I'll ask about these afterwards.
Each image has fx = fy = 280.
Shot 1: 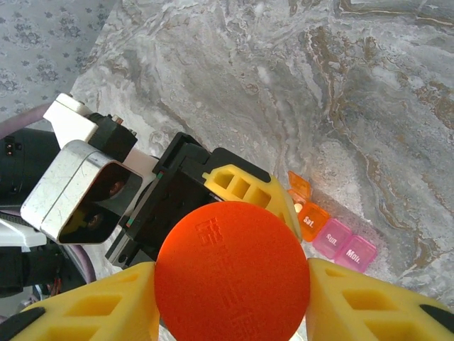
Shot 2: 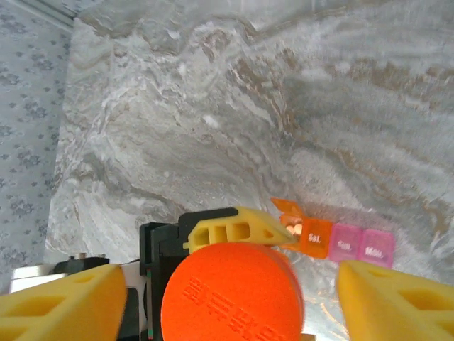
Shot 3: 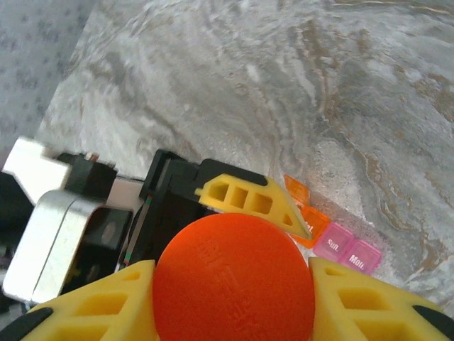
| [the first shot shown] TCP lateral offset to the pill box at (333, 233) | 11.4cm to the right |
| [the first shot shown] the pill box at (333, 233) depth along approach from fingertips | 17.2cm |
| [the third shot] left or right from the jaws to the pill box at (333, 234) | right |
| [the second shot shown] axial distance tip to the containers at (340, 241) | 15.3cm |
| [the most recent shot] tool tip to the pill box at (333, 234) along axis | 15.9cm |
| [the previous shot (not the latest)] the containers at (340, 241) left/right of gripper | right |
